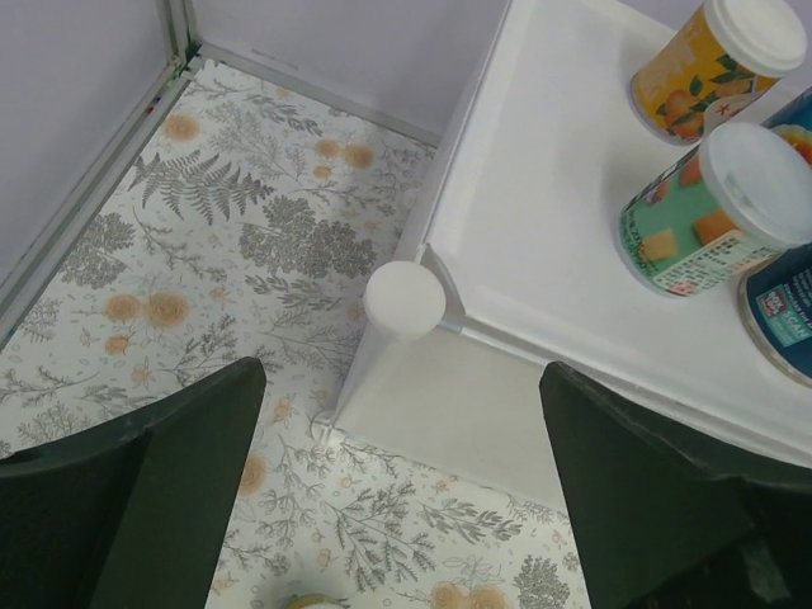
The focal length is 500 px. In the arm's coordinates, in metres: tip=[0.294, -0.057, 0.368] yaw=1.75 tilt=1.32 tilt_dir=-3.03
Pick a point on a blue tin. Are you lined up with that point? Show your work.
Blue tin: pixel (777, 292)
Where the gripper would land, going straight down: (299, 487)
Error right in the image ≈ 0.223 m
Error up in the image ≈ 0.077 m
Image right, in the arm's axes = (cos(yaw), sin(yaw)) = (cos(1.75), sin(1.75)) = (-0.178, 0.984)
Image up, in the arm's axes = (-sin(yaw), cos(yaw)) = (-0.984, -0.178)
Move = error right * image right + error up * image up = 0.223 * (-0.178, 0.984) + 0.077 * (-0.984, -0.178) = (-0.115, 0.206) m
Target = tip + move = (0.294, -0.057) + (-0.115, 0.206) = (0.179, 0.149) m
Length of the move = sqrt((-0.115)^2 + 0.206^2) = 0.236 m
Lined up (within 0.02 m)? 0.236 >= 0.02, so no
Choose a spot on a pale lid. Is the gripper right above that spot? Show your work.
Pale lid: pixel (759, 32)
Where the gripper would land, going straight down: (299, 487)
Error right in the image ≈ 0.202 m
Error up in the image ≈ 0.211 m
Image right, in the arm's axes = (cos(yaw), sin(yaw)) = (cos(1.75), sin(1.75)) = (-0.178, 0.984)
Image up, in the arm's axes = (-sin(yaw), cos(yaw)) = (-0.984, -0.178)
Move = error right * image right + error up * image up = 0.202 * (-0.178, 0.984) + 0.211 * (-0.984, -0.178) = (-0.244, 0.161) m
Target = tip + move = (0.294, -0.057) + (-0.244, 0.161) = (0.050, 0.104) m
Length of the move = sqrt((-0.244)^2 + 0.161^2) = 0.292 m
Lined up (within 0.02 m)? 0.292 >= 0.02, so no
